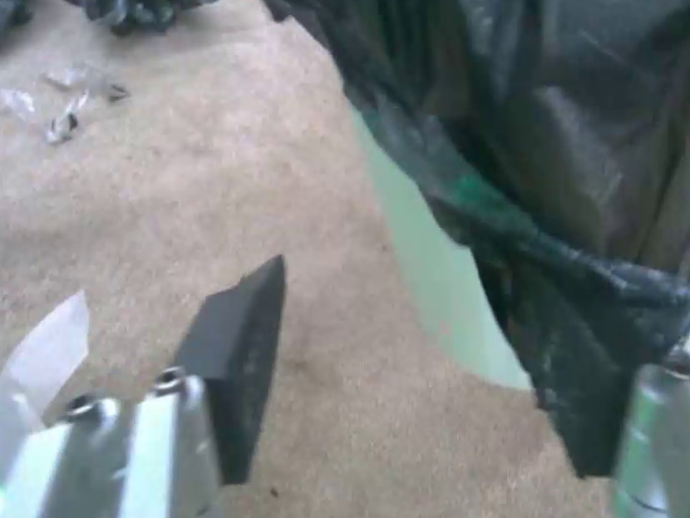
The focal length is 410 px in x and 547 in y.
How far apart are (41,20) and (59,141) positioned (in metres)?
0.34

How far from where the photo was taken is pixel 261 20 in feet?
3.16

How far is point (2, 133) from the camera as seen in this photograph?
62.5cm

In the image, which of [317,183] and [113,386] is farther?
[317,183]

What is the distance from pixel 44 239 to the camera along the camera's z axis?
518 millimetres

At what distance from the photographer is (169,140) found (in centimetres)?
66.8

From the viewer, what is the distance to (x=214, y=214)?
58.3cm

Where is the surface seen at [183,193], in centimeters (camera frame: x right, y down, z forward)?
(-23.6, -7.1, 59.9)

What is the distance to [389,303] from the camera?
0.54 metres

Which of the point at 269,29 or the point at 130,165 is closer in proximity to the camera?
the point at 130,165

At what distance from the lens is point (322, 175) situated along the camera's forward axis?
2.243ft

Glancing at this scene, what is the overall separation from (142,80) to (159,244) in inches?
13.59

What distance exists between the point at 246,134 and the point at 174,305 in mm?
305

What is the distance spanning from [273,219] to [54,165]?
32.0 centimetres

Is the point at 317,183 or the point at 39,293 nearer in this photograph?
the point at 39,293

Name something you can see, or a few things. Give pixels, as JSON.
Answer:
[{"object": "bin wall", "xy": [435, 266]}]

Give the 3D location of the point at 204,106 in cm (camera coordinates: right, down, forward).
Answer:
(-25.2, -20.5, 73.6)

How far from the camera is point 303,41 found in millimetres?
931
